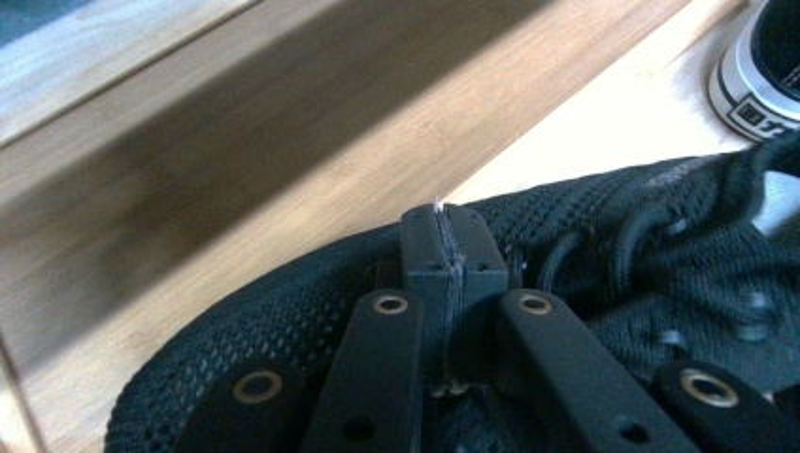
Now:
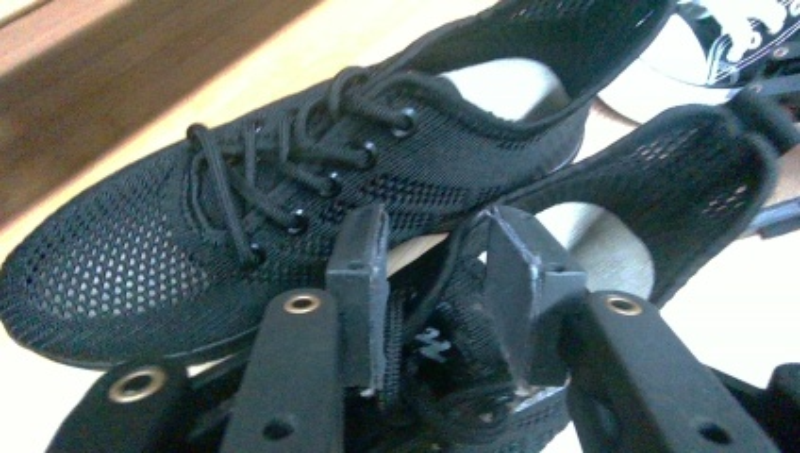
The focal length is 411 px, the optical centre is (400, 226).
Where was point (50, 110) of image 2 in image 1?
[180, 167]
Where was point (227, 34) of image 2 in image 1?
[371, 87]
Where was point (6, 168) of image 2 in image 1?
[134, 234]
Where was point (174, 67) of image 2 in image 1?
[311, 123]
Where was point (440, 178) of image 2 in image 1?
hidden
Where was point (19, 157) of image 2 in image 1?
[148, 221]
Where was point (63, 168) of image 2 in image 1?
[188, 240]
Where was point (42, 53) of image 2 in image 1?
[179, 100]
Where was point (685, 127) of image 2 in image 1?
moved
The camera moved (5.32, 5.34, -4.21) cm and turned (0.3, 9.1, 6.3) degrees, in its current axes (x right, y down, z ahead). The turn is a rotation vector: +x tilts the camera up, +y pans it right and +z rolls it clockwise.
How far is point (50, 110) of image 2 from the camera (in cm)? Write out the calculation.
Match in image 1: (180, 167)
Lens distortion: small
Without the rotation = (180, 167) rotated by (-0.3, -9.1, -6.3) degrees = (82, 194)
Shift in y = 194 − 110 = 84 px
Pixels from centre = 194 − 226 = -32 px
Depth = (focal length × move down − pixels from centre × move ahead) / shift = (411 × 5.34 − (-32) × (-4.21)) / 84 = (2194.74 − 134.72) / 84 = 2060.02 / 84 = 24.5 cm
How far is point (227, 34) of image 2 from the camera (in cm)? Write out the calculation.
Match in image 1: (371, 87)
Lens distortion: small
Without the rotation = (371, 87) rotated by (-0.3, -9.1, -6.3) degrees = (289, 93)
Shift in x = 289 − 227 = 62 px
Pixels from centre = 289 − 400 = -111 px
Depth = (focal length × move right − pixels from centre × move ahead) / shift = (411 × 5.32 − (-111) × (-4.21)) / 62 = (2186.52 − 467.31) / 62 = 1719.21 / 62 = 27.7 cm
